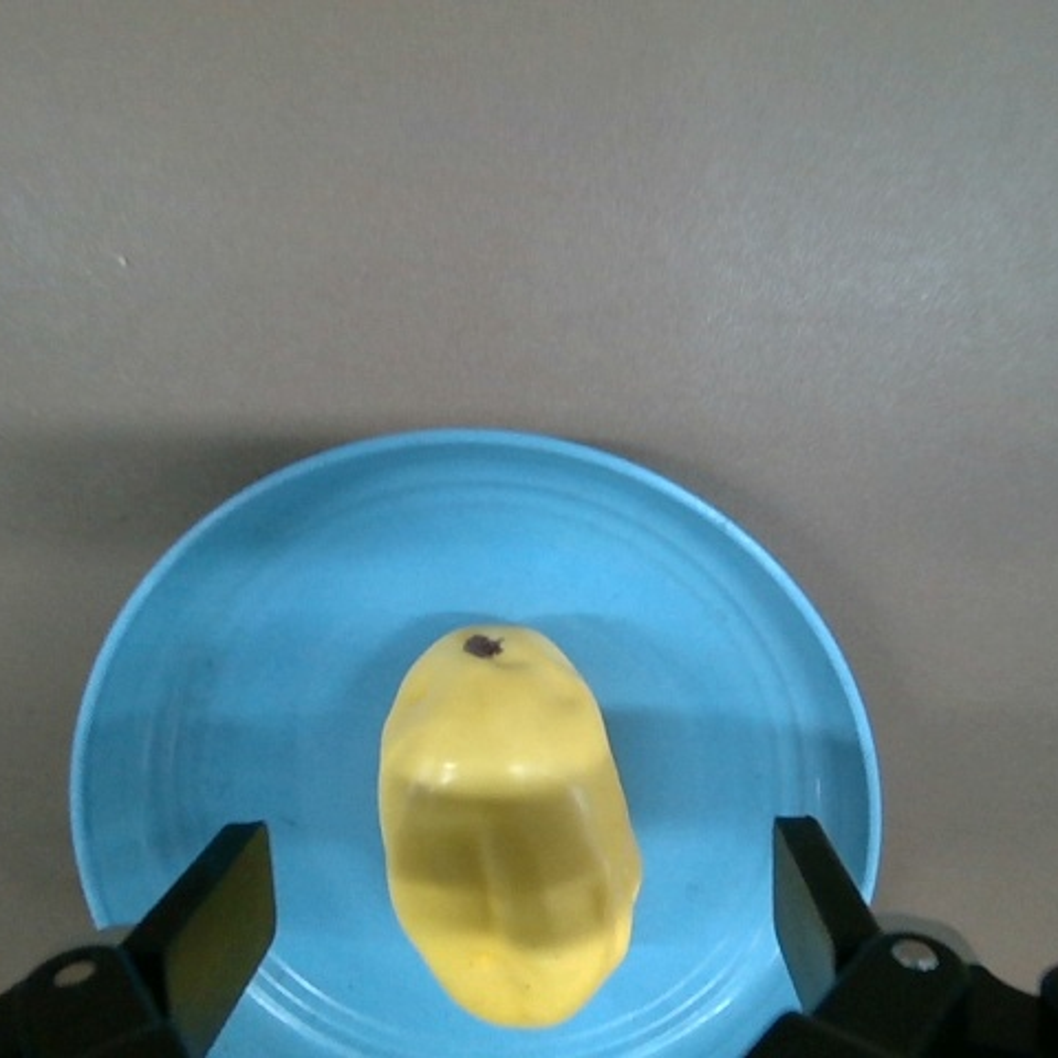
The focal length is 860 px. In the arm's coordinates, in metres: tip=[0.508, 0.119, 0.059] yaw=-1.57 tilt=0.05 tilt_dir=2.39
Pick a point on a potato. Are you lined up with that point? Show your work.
Potato: pixel (508, 825)
Going straight down, the gripper lands at: (525, 838)
Offset right in the picture ≈ -0.003 m
Offset up in the picture ≈ 0.003 m
Picture right, in the arm's axes = (cos(yaw), sin(yaw)) = (cos(-1.57), sin(-1.57)) = (0.001, -1.000)
Picture up, in the arm's axes = (-sin(yaw), cos(yaw)) = (1.000, 0.001)
Move = offset right · picture right + offset up · picture up = -0.003 · (0.001, -1.000) + 0.003 · (1.000, 0.001) = (0.003, 0.003) m
New position = tip + move = (0.508, 0.119) + (0.003, 0.003) = (0.511, 0.122) m
Distance to move = √(0.003² + 0.003²) = 0.004 m
Lined up (within 0.02 m)? 0.004 < 0.02, so yes
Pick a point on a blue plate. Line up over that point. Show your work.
Blue plate: pixel (270, 642)
Going straight down, the gripper lands at: (525, 838)
Offset right in the picture ≈ -0.069 m
Offset up in the picture ≈ 0.024 m
Picture right, in the arm's axes = (cos(yaw), sin(yaw)) = (cos(-1.57), sin(-1.57)) = (0.001, -1.000)
Picture up, in the arm's axes = (-sin(yaw), cos(yaw)) = (1.000, 0.001)
Move = offset right · picture right + offset up · picture up = -0.069 · (0.001, -1.000) + 0.024 · (1.000, 0.001) = (0.024, 0.069) m
New position = tip + move = (0.508, 0.119) + (0.024, 0.069) = (0.532, 0.188) m
Distance to move = √(0.024² + 0.069²) = 0.073 m
Lined up before moving (within 0.02 m)? 0.073 ≥ 0.02, so no
